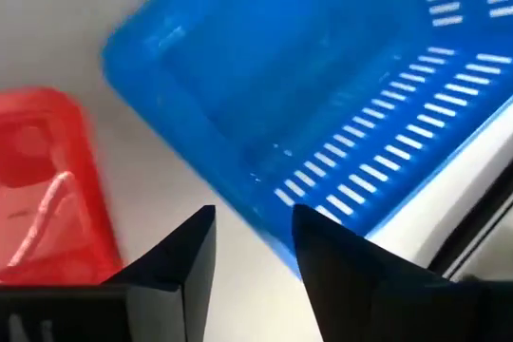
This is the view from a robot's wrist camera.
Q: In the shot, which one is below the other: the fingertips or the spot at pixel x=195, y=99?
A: the fingertips
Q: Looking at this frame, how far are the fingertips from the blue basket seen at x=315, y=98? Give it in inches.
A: 3.4 inches
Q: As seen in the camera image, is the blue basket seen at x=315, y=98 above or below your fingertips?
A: above
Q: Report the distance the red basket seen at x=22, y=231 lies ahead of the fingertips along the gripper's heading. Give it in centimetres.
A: 2.1 centimetres
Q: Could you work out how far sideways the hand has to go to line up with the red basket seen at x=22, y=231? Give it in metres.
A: left by 0.104 metres
